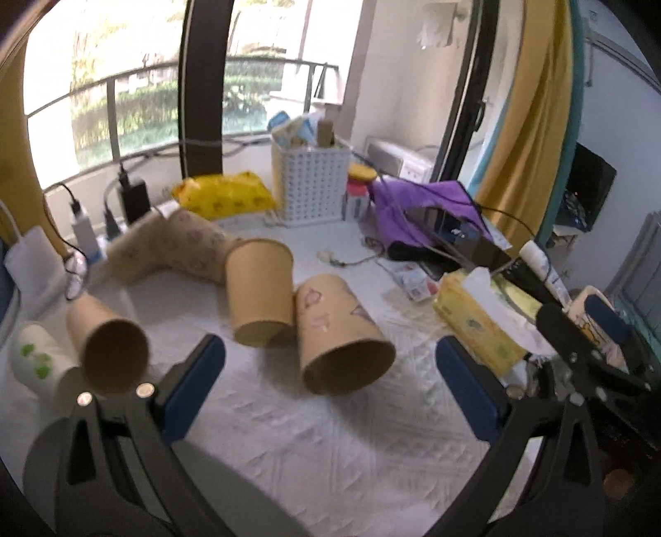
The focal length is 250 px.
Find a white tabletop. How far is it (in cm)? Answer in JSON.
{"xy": [331, 446], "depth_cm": 15.5}
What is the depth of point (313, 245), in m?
0.331
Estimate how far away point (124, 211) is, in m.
0.240
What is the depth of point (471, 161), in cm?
126.7
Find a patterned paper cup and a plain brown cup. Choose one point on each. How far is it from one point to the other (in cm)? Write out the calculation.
Patterned paper cup: at (341, 333), depth ≈ 15.5 cm
Plain brown cup: at (259, 295), depth ≈ 19.1 cm
Offset across the image ≈ 6.4 cm
Depth offset = 19.1 − 15.5 = 3.6 cm
Distance = √(offset across the image² + depth offset²) = √(6.4² + 3.6²) = 7.3 cm
